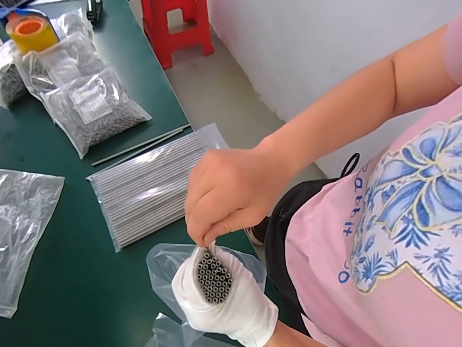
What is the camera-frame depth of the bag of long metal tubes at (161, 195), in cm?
56.7
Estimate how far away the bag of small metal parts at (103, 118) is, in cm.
62.5
